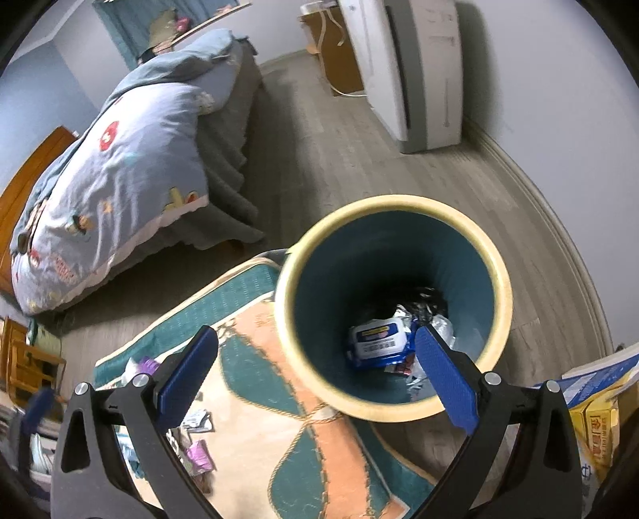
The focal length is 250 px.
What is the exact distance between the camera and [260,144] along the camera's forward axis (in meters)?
1.001

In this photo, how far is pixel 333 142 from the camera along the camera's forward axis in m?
0.848

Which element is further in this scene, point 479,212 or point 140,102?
point 479,212

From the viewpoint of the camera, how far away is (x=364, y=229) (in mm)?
322

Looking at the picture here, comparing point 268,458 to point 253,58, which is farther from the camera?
point 253,58

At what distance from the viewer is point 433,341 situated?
93 millimetres

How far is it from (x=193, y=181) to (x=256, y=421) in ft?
1.250

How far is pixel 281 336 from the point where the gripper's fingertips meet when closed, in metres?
0.131

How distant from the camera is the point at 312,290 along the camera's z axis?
31.3 cm

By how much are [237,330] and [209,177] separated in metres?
0.357

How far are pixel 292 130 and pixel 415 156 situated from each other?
57.1 centimetres

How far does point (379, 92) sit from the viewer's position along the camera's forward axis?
25.91 inches

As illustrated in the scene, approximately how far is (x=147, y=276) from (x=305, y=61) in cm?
223.7

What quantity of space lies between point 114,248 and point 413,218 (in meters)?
0.670

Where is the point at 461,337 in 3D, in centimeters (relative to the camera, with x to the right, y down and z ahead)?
(21.9, 11.5, 31.3)

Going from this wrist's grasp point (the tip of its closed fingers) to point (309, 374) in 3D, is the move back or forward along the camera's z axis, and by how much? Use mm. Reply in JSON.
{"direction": "forward", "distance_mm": 91}

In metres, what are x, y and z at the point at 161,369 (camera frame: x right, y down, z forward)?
(-0.057, 0.040, 0.071)

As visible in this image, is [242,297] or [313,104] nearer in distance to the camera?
[242,297]

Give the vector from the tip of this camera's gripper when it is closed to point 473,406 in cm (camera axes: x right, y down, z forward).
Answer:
(4.8, 0.9, -7.4)

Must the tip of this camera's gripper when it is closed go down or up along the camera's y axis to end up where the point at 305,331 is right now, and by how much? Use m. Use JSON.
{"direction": "down", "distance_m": 0.045}

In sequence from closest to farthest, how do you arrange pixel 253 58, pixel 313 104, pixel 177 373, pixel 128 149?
pixel 177 373, pixel 128 149, pixel 313 104, pixel 253 58

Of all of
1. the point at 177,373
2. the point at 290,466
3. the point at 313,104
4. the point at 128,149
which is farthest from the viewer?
the point at 313,104

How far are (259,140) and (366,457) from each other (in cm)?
118.4

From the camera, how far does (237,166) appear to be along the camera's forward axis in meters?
0.674

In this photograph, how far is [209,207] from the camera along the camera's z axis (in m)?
0.503

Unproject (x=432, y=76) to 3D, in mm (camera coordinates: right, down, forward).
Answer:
(319, -506, 473)

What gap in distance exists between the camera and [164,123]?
1.026 feet
